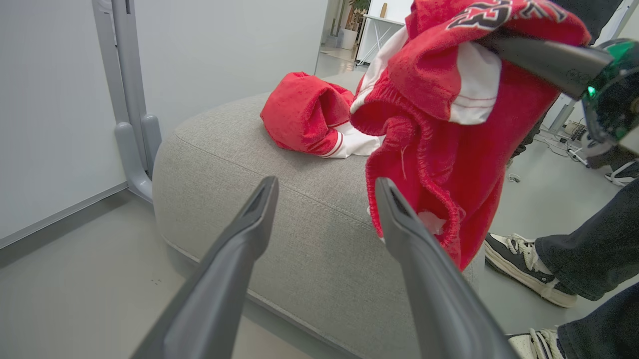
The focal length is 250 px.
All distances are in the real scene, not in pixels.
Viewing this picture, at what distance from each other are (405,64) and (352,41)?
16.959 ft

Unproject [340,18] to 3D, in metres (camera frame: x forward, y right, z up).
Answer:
(4.456, 0.369, 2.796)

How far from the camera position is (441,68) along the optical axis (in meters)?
0.140

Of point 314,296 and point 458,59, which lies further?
point 314,296

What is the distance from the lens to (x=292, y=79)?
1.116ft

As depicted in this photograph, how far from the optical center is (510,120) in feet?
0.505

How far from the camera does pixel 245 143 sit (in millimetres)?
372

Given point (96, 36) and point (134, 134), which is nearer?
point (96, 36)

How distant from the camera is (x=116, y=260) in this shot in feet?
1.663

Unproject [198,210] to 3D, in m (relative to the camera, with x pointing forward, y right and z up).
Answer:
(0.370, -0.187, -0.061)

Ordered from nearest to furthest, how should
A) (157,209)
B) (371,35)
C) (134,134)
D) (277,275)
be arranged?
(277,275), (157,209), (134,134), (371,35)

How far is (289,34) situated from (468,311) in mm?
1153

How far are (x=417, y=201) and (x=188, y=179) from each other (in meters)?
0.329

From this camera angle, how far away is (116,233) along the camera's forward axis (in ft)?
1.839

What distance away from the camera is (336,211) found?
0.312 meters

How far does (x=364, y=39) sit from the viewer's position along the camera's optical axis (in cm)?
374.4

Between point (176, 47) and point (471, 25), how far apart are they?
0.691 meters

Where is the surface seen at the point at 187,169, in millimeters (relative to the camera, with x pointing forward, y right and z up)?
(367, -201, 1)

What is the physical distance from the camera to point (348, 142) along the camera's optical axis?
1.203 feet

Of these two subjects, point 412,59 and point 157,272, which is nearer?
point 412,59

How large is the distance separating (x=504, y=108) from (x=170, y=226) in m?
0.489

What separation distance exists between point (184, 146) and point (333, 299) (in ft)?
1.042

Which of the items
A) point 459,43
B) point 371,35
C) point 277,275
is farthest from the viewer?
point 371,35
